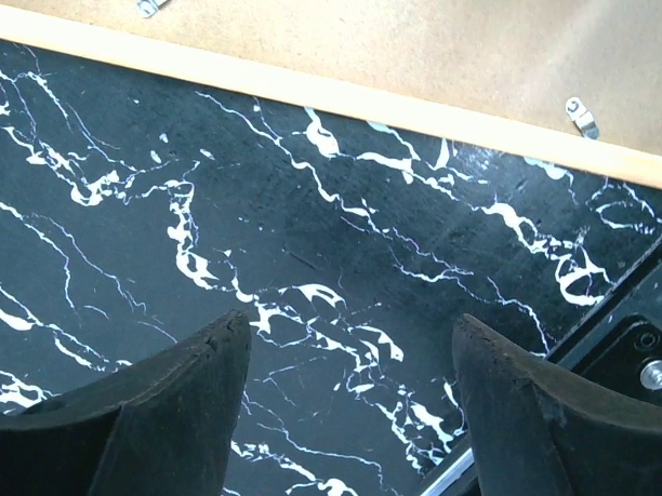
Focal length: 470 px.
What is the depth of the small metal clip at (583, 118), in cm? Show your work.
Physical size ≈ 2.4 cm
Endpoints: (568, 99), (597, 137)
Size in the image = √((597 − 568)² + (137 − 99)²) = 48 px
Distance = focal length × physical size ÷ size in the image = 470 × 2.4 ÷ 48 = 23.5 cm
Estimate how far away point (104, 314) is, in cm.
28.7
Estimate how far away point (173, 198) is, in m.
0.261
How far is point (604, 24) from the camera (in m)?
0.217
